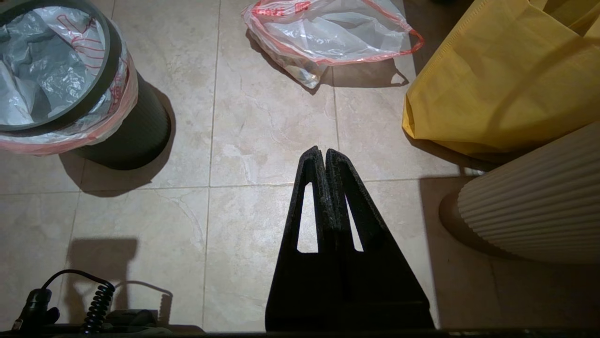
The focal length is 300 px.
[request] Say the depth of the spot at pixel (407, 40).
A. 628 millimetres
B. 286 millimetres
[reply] A
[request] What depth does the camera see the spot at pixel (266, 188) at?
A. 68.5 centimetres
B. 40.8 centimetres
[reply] A
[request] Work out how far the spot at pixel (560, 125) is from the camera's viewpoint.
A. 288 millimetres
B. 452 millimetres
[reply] B
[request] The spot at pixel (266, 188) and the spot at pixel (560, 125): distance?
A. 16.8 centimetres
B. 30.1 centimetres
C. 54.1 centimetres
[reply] C
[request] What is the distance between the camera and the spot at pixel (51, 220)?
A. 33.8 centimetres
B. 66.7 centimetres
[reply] B
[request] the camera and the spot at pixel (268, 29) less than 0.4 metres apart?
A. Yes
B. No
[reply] B
